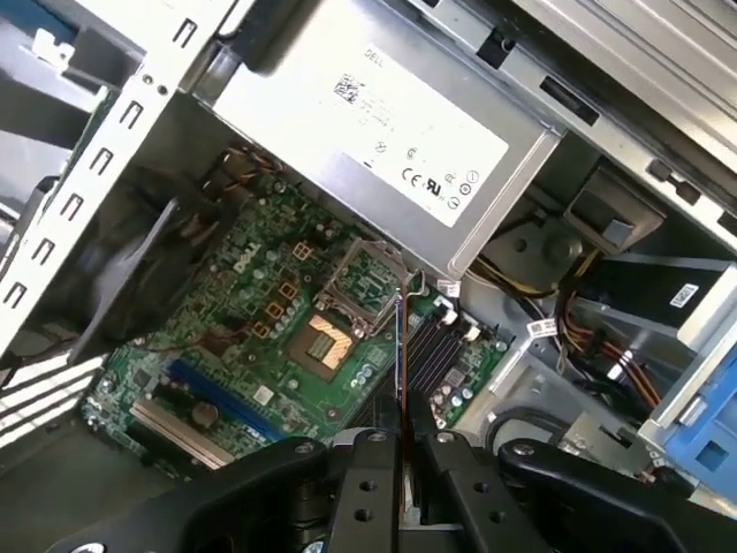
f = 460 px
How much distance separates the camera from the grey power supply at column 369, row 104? From where the picture was taken, the grey power supply at column 369, row 104 is about 19.1 centimeters away.
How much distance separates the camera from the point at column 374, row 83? From where the picture was taken, the point at column 374, row 83 is about 19.0 centimeters away.
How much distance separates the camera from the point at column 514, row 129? From where the picture was taken, the point at column 514, row 129 is about 19.2 centimeters away.
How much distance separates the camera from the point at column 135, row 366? From where the picture was taken, the point at column 135, row 366 is about 35.1 centimeters away.
